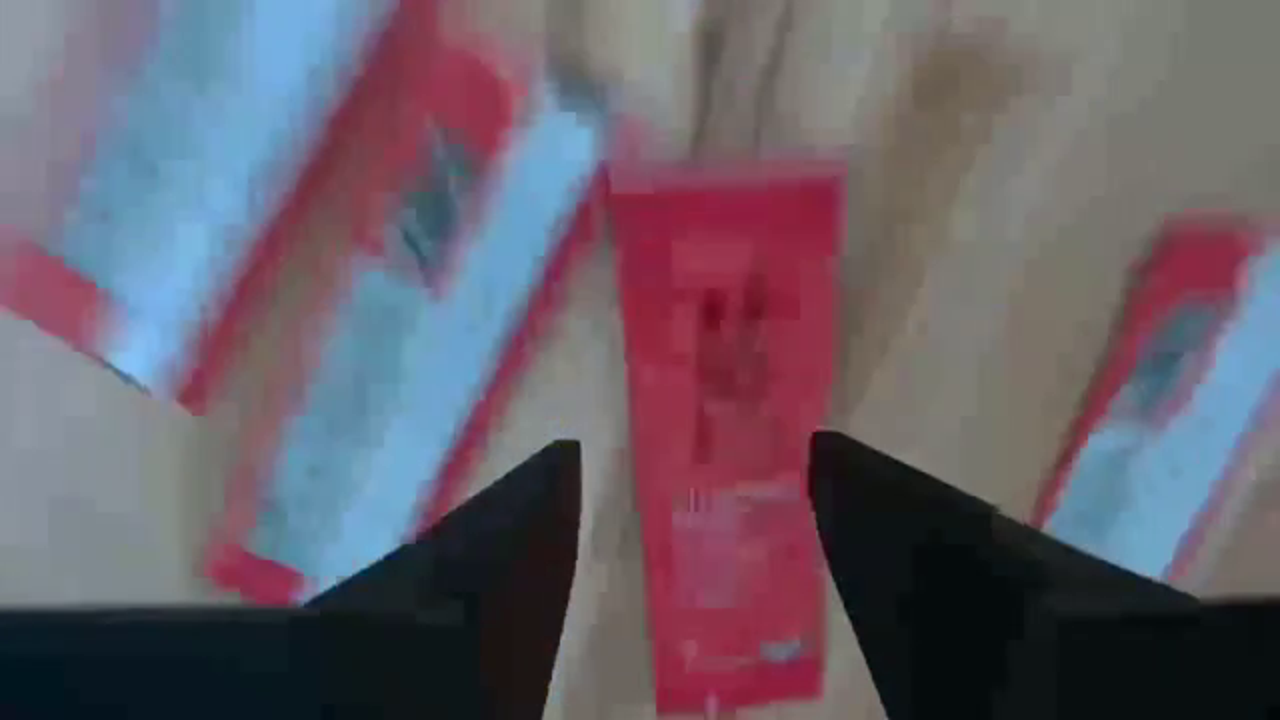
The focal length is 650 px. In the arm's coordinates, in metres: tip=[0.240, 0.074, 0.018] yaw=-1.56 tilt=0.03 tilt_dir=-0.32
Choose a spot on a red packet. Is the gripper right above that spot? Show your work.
Red packet: pixel (687, 217)
Going straight down, the gripper lands at: (695, 432)
Error right in the picture: about -0.003 m
Error up in the picture: about 0.041 m
Picture right, in the arm's axes = (cos(yaw), sin(yaw)) = (cos(-1.56), sin(-1.56)) = (0.011, -1.000)
Picture up, in the arm's axes = (-sin(yaw), cos(yaw)) = (1.000, 0.011)
Move = error right * picture right + error up * picture up = -0.003 * (0.011, -1.000) + 0.041 * (1.000, 0.011) = (0.041, 0.003) m
New position = tip + move = (0.240, 0.074) + (0.041, 0.003) = (0.281, 0.077) m
Distance to move = sqrt(0.041^2 + 0.003^2) = 0.041 m
Lined up (within 0.02 m)? 0.041 >= 0.02, so no
